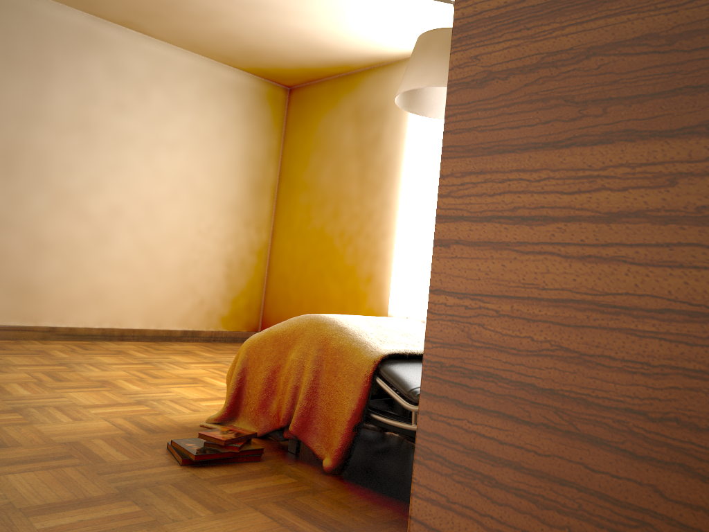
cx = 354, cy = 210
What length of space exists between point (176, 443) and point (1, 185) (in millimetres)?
3029

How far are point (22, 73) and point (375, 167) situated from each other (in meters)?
2.69

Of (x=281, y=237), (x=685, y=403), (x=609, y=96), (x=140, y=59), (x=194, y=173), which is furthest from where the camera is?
(x=281, y=237)

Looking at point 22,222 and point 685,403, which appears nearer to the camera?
point 685,403

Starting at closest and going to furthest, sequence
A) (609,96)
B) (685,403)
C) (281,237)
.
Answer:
(685,403)
(609,96)
(281,237)

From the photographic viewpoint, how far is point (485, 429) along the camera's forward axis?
0.22 meters

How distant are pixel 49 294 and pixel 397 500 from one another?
3531 millimetres

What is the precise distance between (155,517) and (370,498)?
0.64 metres

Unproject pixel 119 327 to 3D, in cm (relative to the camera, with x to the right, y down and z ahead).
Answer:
(-186, 92, 483)

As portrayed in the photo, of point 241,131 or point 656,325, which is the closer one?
point 656,325

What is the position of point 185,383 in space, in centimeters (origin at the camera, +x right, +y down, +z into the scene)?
(-93, 95, 337)

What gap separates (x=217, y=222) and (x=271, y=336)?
3155 millimetres

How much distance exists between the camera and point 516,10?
238 mm

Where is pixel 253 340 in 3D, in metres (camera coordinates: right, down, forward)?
(-0.42, 0.54, 2.54)

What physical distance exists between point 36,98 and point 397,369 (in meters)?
3.67

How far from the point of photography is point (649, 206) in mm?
189

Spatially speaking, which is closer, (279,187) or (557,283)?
(557,283)

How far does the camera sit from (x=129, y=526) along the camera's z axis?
1.49 metres

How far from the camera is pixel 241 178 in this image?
5.63 meters

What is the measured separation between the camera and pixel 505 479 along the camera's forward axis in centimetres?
21

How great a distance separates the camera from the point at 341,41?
15.4ft

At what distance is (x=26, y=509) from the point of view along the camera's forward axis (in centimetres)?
152

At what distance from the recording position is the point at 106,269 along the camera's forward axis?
477 centimetres
